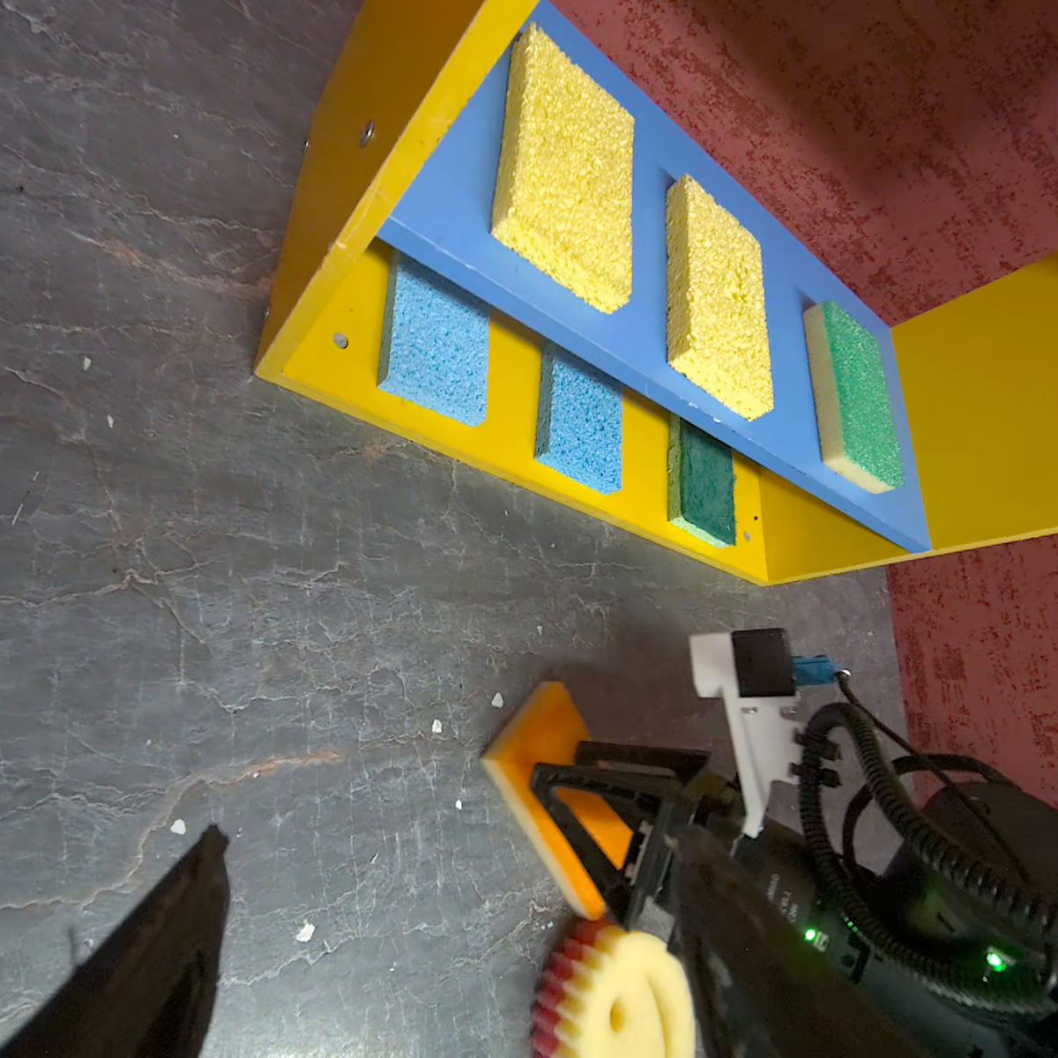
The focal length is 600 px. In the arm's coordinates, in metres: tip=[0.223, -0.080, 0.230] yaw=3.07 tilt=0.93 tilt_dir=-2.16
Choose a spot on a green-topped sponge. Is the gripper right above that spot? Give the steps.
Green-topped sponge: at (848, 372)
Where the gripper would land: (173, 779)
Offset right in the picture ≈ 0.372 m
Offset up in the picture ≈ 0.235 m
Picture right, in the arm's axes = (cos(yaw), sin(yaw)) = (cos(3.07), sin(3.07)) = (-0.997, 0.072)
Picture up, in the arm's axes = (-sin(yaw), cos(yaw)) = (-0.072, -0.997)
Move = offset right × picture right + offset up × picture up = 0.372 × (-0.997, 0.072) + 0.235 × (-0.072, -0.997) = (-0.388, -0.208) m
Goal = tip + move = (0.223, -0.080) + (-0.388, -0.208) = (-0.165, -0.288) m
Distance to move = √((-0.388)² + (-0.208)²) = 0.440 m
Lined up (within 0.02 m)? 0.440 ≥ 0.02, so no
